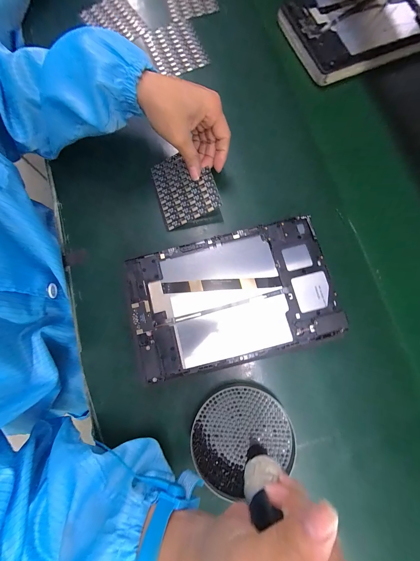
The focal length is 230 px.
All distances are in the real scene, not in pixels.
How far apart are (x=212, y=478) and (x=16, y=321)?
275mm

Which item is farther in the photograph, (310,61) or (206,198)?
(310,61)

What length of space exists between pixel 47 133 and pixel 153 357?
306mm

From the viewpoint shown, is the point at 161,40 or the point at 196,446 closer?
the point at 196,446

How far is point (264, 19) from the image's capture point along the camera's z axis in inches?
16.09

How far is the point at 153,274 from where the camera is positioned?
0.288 metres

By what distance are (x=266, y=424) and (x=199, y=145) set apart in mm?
362

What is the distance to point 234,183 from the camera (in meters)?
0.338

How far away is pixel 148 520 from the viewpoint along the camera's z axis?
19.2 cm

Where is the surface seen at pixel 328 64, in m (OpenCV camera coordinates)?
(0.180, -0.328, 0.353)

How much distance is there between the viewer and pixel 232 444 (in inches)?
10.64

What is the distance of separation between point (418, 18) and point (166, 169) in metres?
0.485

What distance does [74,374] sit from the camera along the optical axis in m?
0.364

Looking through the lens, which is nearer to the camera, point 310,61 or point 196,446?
point 196,446

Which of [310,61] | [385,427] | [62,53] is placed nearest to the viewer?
[62,53]

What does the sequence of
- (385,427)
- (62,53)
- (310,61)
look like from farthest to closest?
1. (310,61)
2. (385,427)
3. (62,53)

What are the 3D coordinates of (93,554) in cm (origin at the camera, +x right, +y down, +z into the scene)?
(-8.7, 20.4, 17.4)

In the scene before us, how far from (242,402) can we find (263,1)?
2.065 feet

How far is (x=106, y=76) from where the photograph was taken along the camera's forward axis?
0.746 feet

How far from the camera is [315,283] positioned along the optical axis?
0.280 metres

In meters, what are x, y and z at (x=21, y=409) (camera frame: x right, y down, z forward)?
(-0.188, 0.128, 0.232)

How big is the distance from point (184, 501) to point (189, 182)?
343 mm

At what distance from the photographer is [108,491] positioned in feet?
0.725
